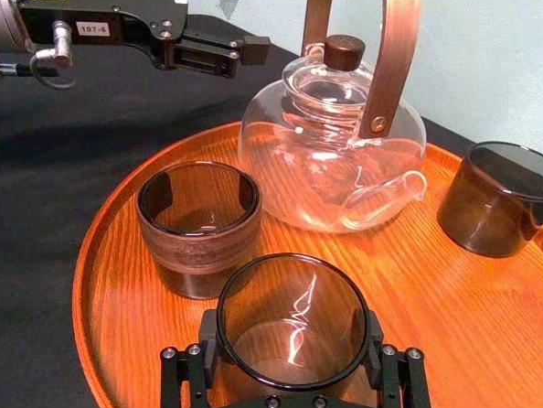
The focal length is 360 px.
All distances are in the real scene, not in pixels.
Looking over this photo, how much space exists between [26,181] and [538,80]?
47.2cm

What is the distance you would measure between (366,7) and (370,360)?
45.0 centimetres

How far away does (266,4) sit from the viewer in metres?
0.60

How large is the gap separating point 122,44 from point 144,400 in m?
0.22

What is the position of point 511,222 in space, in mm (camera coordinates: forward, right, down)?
(239, 163, 13)

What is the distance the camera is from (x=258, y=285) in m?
0.18

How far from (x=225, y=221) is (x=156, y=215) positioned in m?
0.05

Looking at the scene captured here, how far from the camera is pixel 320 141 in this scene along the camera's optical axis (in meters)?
0.23

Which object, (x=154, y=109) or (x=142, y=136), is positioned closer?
(x=142, y=136)

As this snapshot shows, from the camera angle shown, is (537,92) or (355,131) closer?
(355,131)

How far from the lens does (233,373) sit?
5.99 inches

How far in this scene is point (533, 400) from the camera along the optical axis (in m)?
0.18

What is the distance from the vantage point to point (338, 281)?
176 millimetres

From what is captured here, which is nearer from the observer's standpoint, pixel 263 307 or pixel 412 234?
pixel 263 307

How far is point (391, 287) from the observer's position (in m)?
0.23

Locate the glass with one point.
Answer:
(293, 322)

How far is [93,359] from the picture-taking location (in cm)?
17.8

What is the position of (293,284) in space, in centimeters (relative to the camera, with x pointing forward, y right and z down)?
(18.5, 1.2, 4.1)

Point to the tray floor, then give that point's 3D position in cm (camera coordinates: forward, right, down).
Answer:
(493, 318), at (21.8, 13.8, 7.1)
